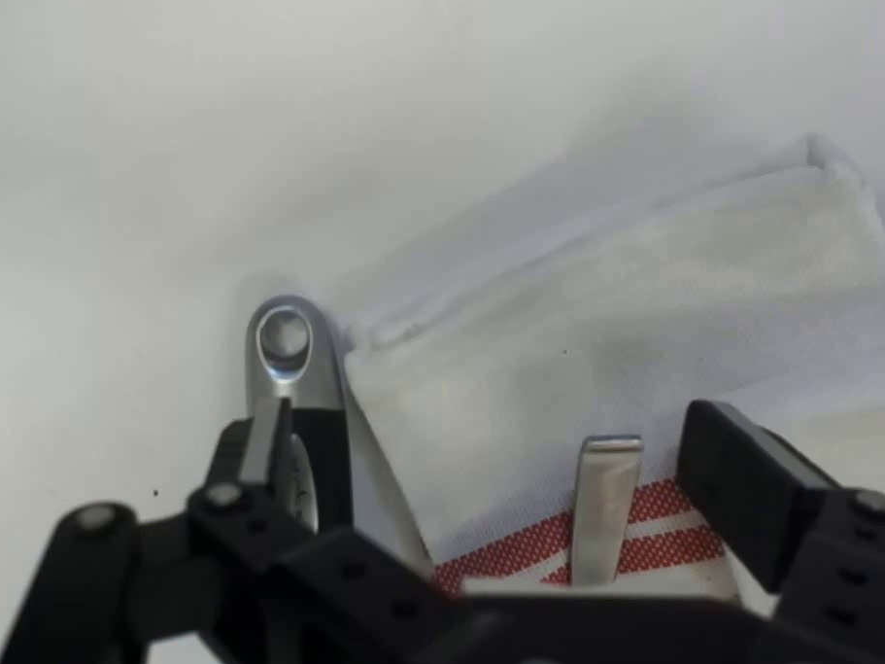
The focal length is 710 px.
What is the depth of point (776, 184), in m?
0.178
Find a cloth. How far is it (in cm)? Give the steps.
Position in the image: (696, 292)
Endpoints: (593, 215), (698, 560)
Span in pixels = sqrt((698 - 593)^2 + (560 - 215)^2) = 361 px
Actual span: about 9.7 cm
Depth = focal length * actual span / span in pixels = 710 * 9.7 / 361 = 19.1 cm
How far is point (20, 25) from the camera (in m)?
0.211
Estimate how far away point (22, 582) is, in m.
0.244
